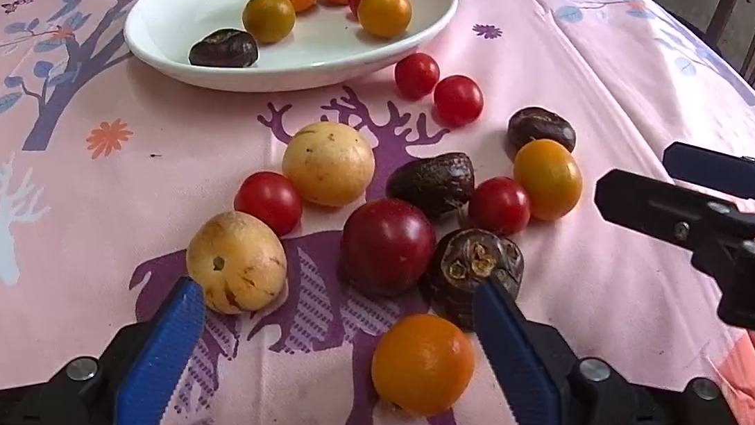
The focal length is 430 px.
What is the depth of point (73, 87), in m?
0.280
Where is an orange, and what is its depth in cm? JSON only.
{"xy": [422, 367], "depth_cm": 12.6}
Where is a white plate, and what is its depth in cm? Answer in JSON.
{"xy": [198, 0], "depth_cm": 34.7}
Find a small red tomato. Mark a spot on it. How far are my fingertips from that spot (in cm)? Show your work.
Where the fingertips would meet: at (336, 285), depth ≈ 13.1 cm
Small red tomato: at (268, 194), depth ≈ 18.1 cm
Ahead = object depth − fingertip depth = 18.1 − 13.1 = 5.0 cm
Right of the fingertips ≈ -2.9 cm
Down from the fingertips ≈ -2.6 cm
Straight-line distance = √(ahead² + right² + down²) = √(5.0² + (-2.9)² + (-2.6)²) = 6.3 cm
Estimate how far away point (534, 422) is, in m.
0.069
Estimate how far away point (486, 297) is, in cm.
10.6
